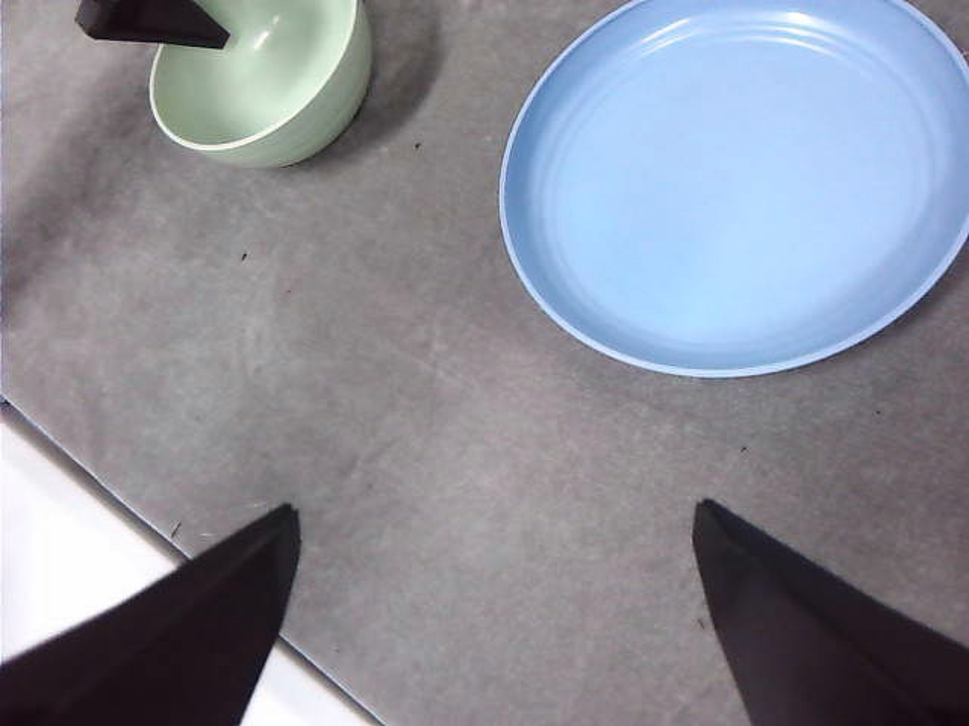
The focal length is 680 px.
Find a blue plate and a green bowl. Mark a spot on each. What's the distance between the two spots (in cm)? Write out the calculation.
Blue plate: pixel (735, 174), depth: about 31.4 cm
Green bowl: pixel (261, 102), depth: about 43.7 cm
Gap in the image plane: about 27.1 cm
Depth gap = 43.7 - 31.4 = 12.3 cm
Total distance = sqrt(gap in the image plane^2 + depth gap^2) = sqrt(27.1^2 + 12.3^2) = 29.8 cm
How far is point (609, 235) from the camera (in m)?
0.33
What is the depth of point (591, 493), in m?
0.30
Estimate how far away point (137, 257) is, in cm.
43.4
